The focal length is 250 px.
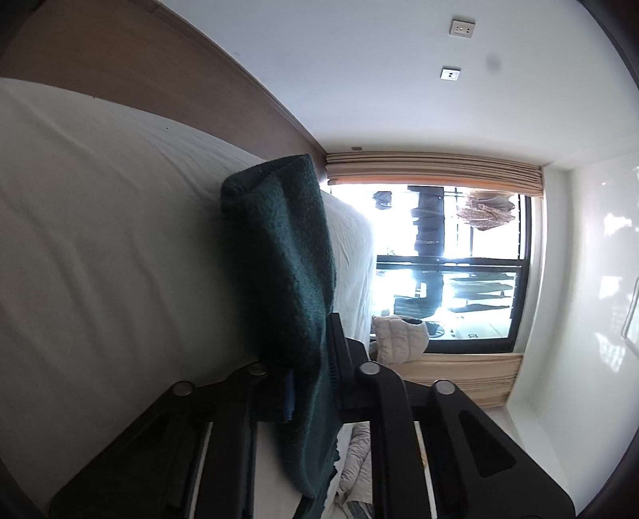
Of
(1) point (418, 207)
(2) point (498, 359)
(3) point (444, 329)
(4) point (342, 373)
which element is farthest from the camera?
(1) point (418, 207)

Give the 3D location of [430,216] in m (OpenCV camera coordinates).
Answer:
(1.647, -0.618, 3.148)

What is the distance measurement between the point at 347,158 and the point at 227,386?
2300mm

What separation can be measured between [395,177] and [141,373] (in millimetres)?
2242

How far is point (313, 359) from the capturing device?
8.8 centimetres

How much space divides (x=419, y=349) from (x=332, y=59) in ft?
7.891

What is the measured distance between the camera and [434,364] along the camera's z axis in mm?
2191

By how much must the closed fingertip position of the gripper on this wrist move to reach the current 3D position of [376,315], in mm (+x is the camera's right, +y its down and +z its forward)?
(605, 495, 2135)

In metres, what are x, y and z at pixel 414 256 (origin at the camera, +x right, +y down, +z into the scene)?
(1.038, -0.036, 2.368)

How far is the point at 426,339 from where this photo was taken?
83.62 inches

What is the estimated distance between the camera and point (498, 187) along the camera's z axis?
1735mm

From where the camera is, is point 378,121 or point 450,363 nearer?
point 378,121

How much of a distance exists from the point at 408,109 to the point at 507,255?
2074 mm

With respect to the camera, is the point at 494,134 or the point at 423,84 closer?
the point at 423,84

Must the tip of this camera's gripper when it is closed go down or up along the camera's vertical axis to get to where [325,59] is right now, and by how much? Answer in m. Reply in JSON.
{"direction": "up", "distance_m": 0.835}

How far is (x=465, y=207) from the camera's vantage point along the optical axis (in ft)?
7.988

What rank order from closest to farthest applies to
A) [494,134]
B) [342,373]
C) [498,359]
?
[342,373]
[494,134]
[498,359]

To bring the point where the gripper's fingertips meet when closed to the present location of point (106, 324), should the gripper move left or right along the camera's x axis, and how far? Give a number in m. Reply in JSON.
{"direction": "left", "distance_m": 0.069}

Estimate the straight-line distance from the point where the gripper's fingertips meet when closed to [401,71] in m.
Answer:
1.112

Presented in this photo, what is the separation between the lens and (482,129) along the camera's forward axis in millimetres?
1156

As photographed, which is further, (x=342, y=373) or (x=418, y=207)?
(x=418, y=207)

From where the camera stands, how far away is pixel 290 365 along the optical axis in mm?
85

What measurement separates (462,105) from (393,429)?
1462 mm

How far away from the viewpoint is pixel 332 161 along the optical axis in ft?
7.133

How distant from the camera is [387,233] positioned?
132.74 inches

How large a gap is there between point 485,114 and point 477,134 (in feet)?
1.110

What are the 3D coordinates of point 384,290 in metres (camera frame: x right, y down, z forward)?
(0.914, 0.386, 3.058)
